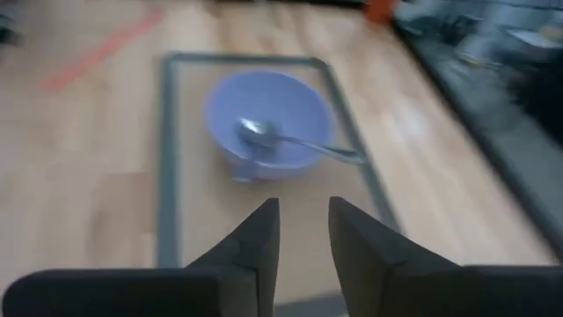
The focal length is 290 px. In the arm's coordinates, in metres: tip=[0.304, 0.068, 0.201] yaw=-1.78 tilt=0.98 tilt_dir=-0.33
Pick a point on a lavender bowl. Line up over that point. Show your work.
Lavender bowl: at (259, 95)
Where the gripper would land: (250, 301)
Gap right in the picture ≈ -0.008 m (as if seen from straight overhead; perspective puts the point's pixel right of the landing spot)
Gap up in the picture ≈ 0.244 m
Picture right, in the arm's axes = (cos(yaw), sin(yaw)) = (cos(-1.78), sin(-1.78)) = (-0.208, -0.978)
Picture up, in the arm's axes = (-sin(yaw), cos(yaw)) = (0.978, -0.208)
Move = gap right · picture right + gap up · picture up = -0.008 · (-0.208, -0.978) + 0.244 · (0.978, -0.208) = (0.240, -0.043) m
Target = tip + move = (0.304, 0.068) + (0.240, -0.043) = (0.544, 0.025) m
Distance to move = √(0.240² + (-0.043)²) = 0.244 m
Lined up to begin with (within 0.02 m)? 0.244 ≥ 0.02, so no
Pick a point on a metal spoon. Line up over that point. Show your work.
Metal spoon: at (259, 132)
Where the gripper would land: (250, 301)
Gap right in the picture ≈ -0.002 m
Gap up in the picture ≈ 0.199 m
Picture right, in the arm's axes = (cos(yaw), sin(yaw)) = (cos(-1.78), sin(-1.78)) = (-0.208, -0.978)
Picture up, in the arm's axes = (-sin(yaw), cos(yaw)) = (0.978, -0.208)
Move = gap right · picture right + gap up · picture up = -0.002 · (-0.208, -0.978) + 0.199 · (0.978, -0.208) = (0.195, -0.039) m
Target = tip + move = (0.304, 0.068) + (0.195, -0.039) = (0.499, 0.029) m
Distance to move = √(0.195² + (-0.039)²) = 0.199 m
Lined up to begin with (within 0.02 m)? 0.199 ≥ 0.02, so no
